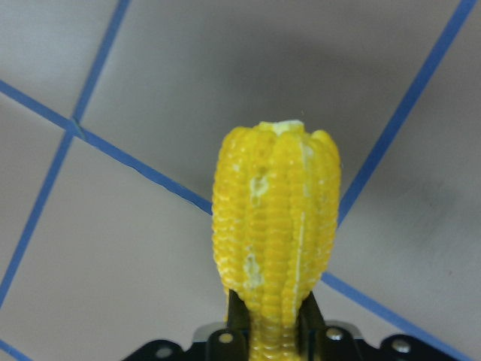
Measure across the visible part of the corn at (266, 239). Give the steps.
Physical span: about 4.4 cm
Opposite edges: (212, 236), (332, 244)
Apparent span = sqrt((332 - 212)^2 + (244 - 236)^2) = 120 px
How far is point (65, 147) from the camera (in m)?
0.31
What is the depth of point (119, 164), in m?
0.30
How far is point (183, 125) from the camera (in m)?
0.28
